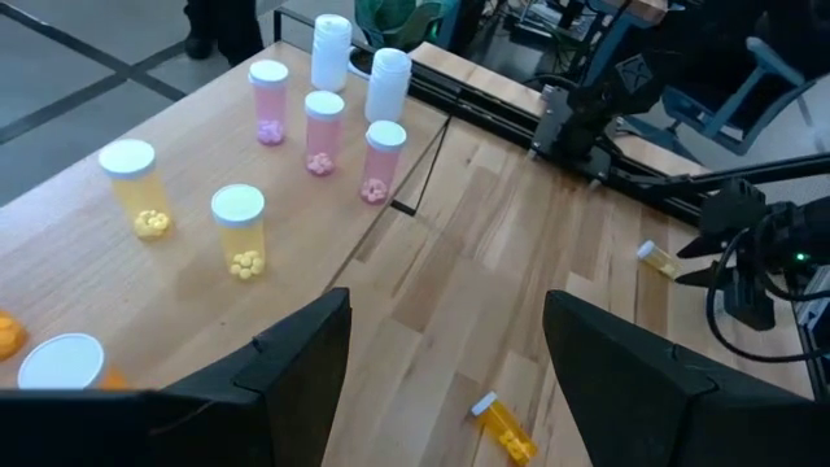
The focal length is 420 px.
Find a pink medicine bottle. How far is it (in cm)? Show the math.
Location: (269, 71)
Edges: (269, 60), (269, 144)
Span in the image = 144 − 60 = 84 px
True span ≈ 6.3 cm
Distance = focal length × true span ÷ span in the image = 420 × 6.3 ÷ 84 = 31.5 cm
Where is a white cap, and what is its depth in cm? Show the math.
Location: (237, 203)
Edges: (212, 205), (263, 205)
Span in the image = 263 − 212 = 51 px
True span ≈ 2.6 cm
Distance = focal length × true span ÷ span in the image = 420 × 2.6 ÷ 51 = 21.4 cm
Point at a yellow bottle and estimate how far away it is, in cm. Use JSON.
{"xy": [490, 413], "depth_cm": 37.8}
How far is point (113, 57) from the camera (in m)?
1.80
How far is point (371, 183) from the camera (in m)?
0.32
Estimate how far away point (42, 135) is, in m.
1.47
